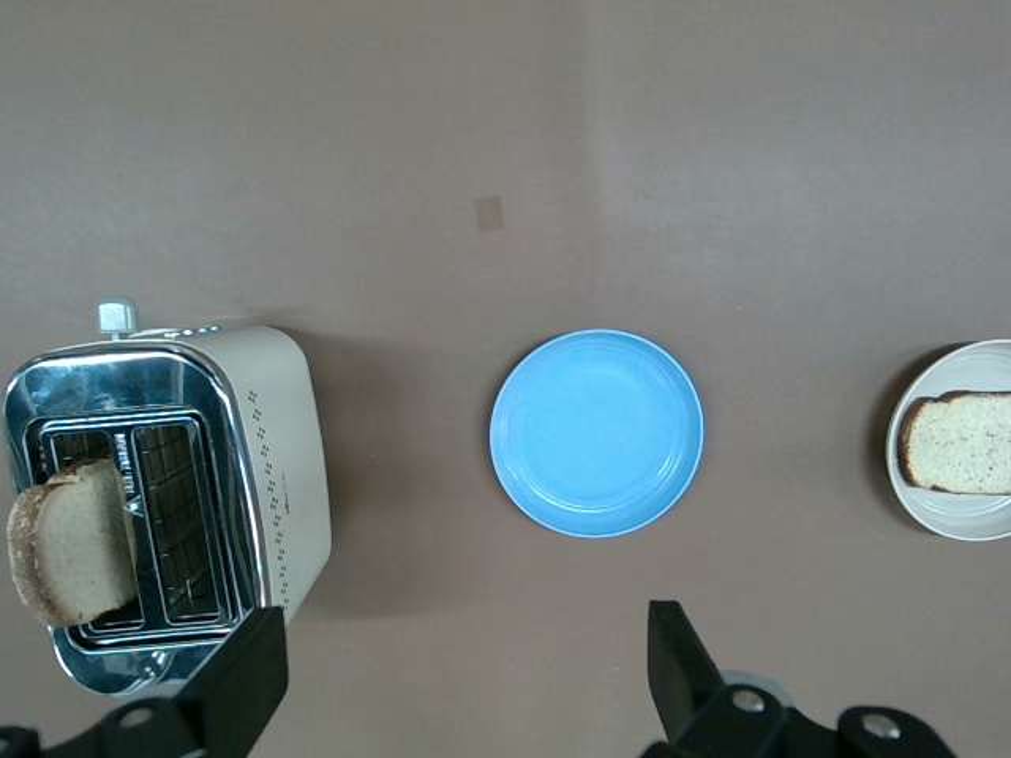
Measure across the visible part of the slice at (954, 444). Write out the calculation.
True span ≈ 9.9 cm
Edges: (954, 392), (954, 493)
Span in the image = 493 - 392 = 101 px
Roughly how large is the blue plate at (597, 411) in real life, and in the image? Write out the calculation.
True span ≈ 19.8 cm
Edges: (490, 433), (702, 433)
Span in the image = 702 - 490 = 212 px
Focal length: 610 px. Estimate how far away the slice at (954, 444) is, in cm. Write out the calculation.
Distance from the camera = focal length × true span / span in the image = 610 × 9.9 / 101 = 59.8 cm
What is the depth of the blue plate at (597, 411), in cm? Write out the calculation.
Distance from the camera = focal length × true span / span in the image = 610 × 19.8 / 212 = 57.0 cm
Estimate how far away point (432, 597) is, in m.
0.61
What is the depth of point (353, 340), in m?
0.57
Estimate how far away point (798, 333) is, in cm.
57.9
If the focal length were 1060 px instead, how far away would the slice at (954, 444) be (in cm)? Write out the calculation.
Distance from the camera = focal length × true span / span in the image = 1060 × 9.9 / 101 = 103.9 cm
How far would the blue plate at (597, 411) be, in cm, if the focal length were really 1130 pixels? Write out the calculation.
Distance from the camera = focal length × true span / span in the image = 1130 × 19.8 / 212 = 105.5 cm
